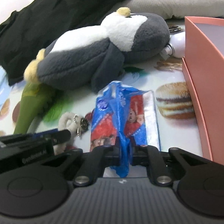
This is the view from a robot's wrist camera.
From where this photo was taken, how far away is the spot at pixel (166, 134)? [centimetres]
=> 19.2 centimetres
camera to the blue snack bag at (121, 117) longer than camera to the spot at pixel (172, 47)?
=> no
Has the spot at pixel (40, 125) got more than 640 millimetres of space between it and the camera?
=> no
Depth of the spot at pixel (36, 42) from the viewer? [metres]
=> 0.360 metres
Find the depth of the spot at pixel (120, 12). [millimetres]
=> 239 millimetres
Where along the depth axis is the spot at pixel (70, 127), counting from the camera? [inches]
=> 8.8 inches
